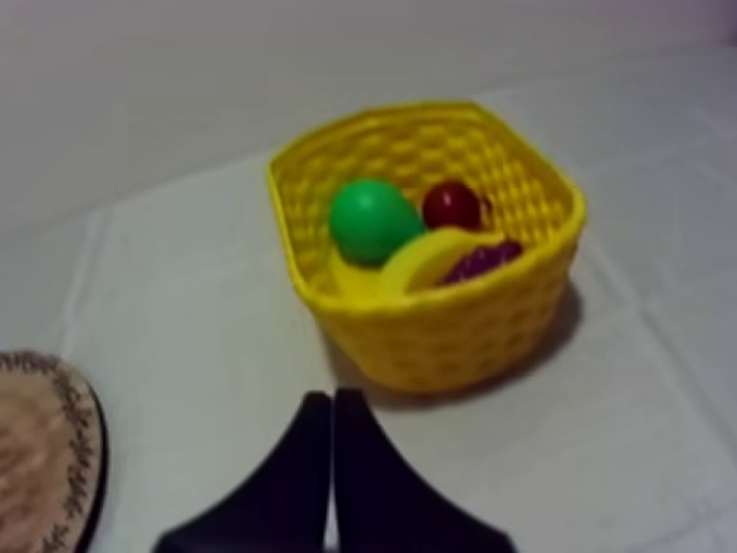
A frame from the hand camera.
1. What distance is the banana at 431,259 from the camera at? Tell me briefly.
It's roughly 41.2 cm from the lens.
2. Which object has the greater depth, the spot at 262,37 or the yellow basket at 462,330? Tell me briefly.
The spot at 262,37, I'd say.
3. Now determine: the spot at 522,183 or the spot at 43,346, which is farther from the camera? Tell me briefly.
The more distant is the spot at 43,346.
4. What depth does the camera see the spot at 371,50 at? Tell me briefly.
Roughly 61.5 cm from the viewpoint.
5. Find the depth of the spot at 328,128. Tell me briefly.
Looks like 43.2 cm.
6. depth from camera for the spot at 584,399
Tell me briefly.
Roughly 33.4 cm.
